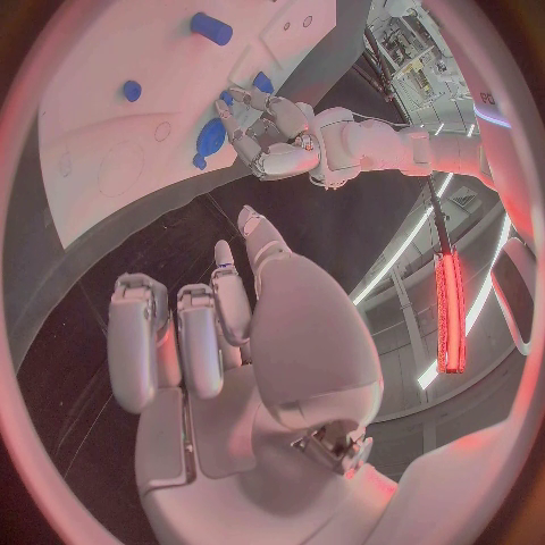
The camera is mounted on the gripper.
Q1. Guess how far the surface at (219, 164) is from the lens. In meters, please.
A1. 0.331 metres

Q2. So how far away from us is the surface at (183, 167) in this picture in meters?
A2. 0.223 metres

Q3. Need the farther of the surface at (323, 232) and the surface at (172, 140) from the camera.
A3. The surface at (323, 232)

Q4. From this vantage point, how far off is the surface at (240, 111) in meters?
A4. 0.228 metres

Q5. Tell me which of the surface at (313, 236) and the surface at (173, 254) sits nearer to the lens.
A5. The surface at (173, 254)

